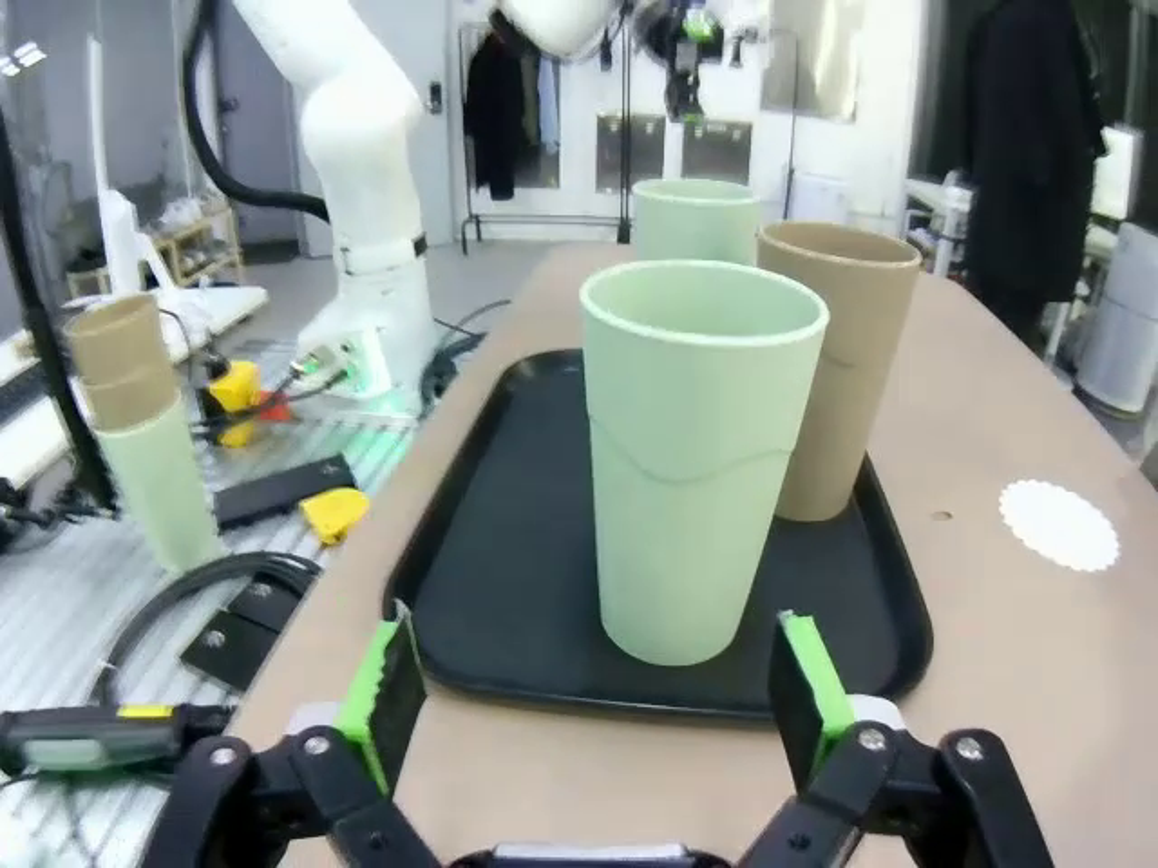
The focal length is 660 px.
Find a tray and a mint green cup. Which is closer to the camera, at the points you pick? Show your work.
Tray: pixel (496, 568), depth ~ 33.1 cm
Mint green cup: pixel (701, 351), depth ~ 18.8 cm
Compare the depths: 18.8 < 33.1
Closer to the camera: mint green cup
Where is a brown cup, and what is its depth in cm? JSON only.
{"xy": [862, 272], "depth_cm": 27.5}
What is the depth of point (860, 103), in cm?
336.1
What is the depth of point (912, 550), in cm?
34.8
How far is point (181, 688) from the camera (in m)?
0.414
